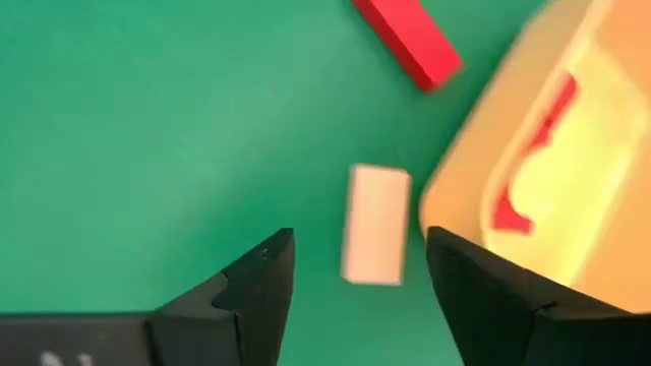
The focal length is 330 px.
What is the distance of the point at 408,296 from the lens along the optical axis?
188 mm

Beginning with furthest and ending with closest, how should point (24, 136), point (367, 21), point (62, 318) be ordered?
point (367, 21) > point (24, 136) > point (62, 318)

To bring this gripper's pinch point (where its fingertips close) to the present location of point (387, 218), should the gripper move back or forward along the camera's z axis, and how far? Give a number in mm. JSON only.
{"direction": "forward", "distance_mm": 64}

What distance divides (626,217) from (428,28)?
17.1 centimetres

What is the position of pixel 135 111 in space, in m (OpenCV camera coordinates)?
(-0.091, -0.035, 0.155)

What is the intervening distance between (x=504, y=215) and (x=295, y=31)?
0.493ft

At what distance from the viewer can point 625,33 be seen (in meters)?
0.20

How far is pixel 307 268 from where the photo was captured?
6.85 inches

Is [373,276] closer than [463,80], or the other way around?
[373,276]

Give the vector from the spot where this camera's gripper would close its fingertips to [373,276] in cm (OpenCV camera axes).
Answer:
(1.4, 2.8, 6.3)

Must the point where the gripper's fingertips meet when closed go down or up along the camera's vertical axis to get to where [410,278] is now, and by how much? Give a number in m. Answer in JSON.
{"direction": "down", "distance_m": 0.033}

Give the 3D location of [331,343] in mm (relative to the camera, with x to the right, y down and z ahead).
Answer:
(2, 85, 177)

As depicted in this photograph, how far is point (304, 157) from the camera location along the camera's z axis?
17.4 cm

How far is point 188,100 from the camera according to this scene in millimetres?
161

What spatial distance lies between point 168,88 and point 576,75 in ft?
0.80

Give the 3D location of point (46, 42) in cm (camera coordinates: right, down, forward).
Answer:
(-12.7, -6.5, 14.7)

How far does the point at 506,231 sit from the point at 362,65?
5.03 inches

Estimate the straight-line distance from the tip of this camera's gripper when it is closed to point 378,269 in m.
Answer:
0.07

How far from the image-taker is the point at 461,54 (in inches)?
7.68

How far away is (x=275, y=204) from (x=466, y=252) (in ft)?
0.35

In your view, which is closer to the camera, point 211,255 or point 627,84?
point 211,255

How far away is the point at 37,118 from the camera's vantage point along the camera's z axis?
0.478 ft

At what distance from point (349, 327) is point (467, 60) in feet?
0.56

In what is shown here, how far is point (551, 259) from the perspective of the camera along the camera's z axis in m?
0.20

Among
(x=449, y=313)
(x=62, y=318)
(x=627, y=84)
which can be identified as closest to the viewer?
(x=62, y=318)

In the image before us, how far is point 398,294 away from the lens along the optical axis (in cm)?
18.6
